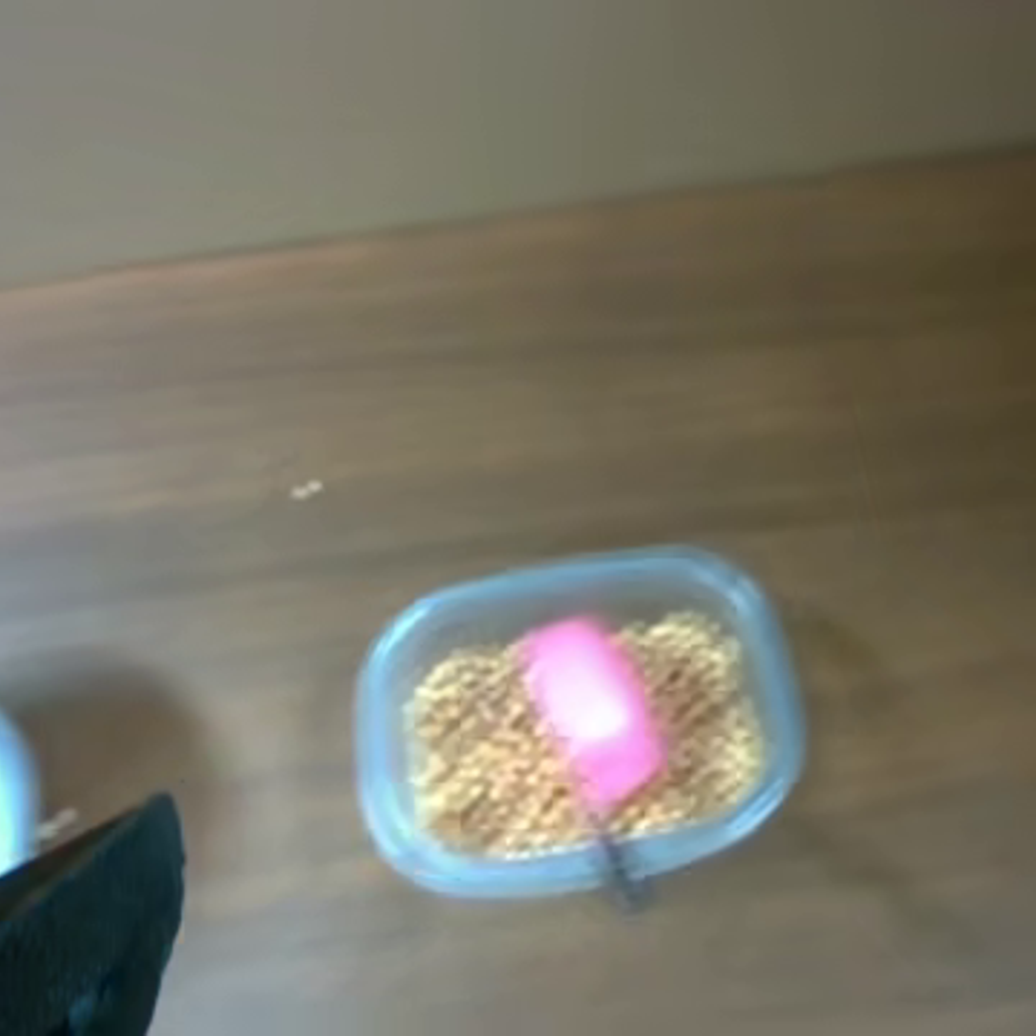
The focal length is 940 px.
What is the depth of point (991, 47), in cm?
54.5
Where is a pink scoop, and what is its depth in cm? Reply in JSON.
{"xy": [582, 680], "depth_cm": 33.7}
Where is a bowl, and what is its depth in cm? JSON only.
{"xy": [623, 588], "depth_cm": 38.3}
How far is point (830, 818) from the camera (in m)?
0.400
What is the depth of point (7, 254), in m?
0.543
